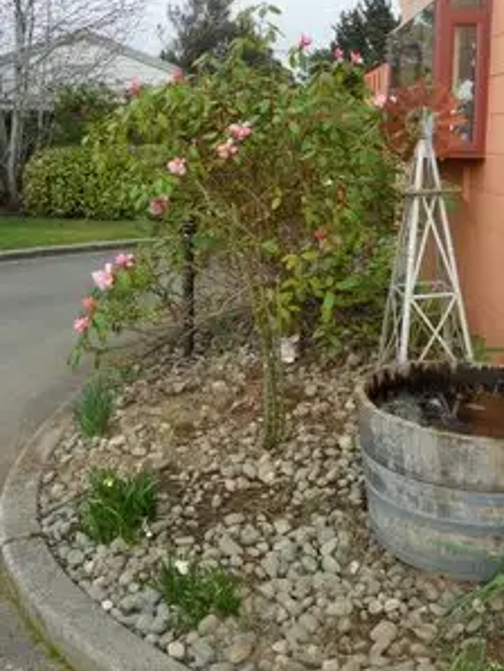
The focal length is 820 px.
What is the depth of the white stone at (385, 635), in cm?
233.6
